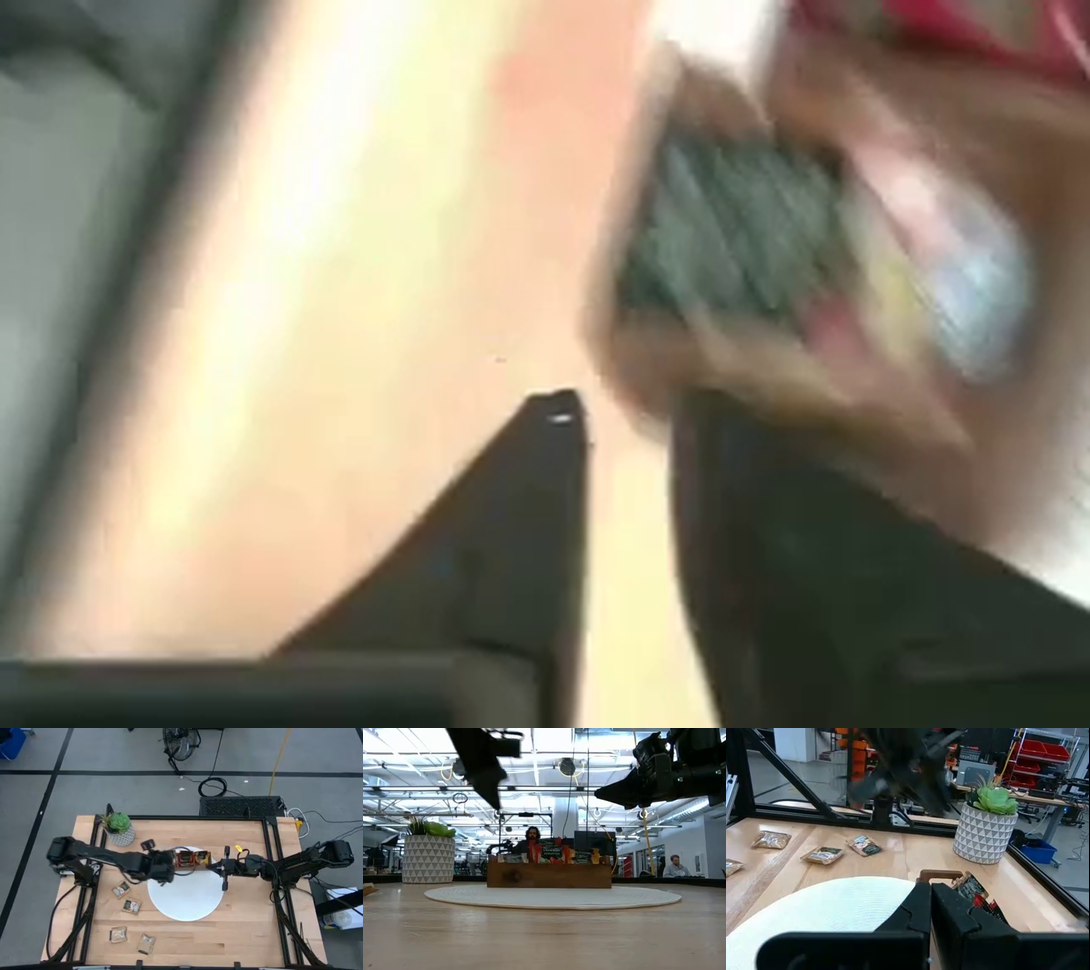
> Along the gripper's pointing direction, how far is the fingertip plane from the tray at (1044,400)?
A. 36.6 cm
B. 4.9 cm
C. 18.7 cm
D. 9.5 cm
D.
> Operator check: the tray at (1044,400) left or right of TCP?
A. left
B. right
B.
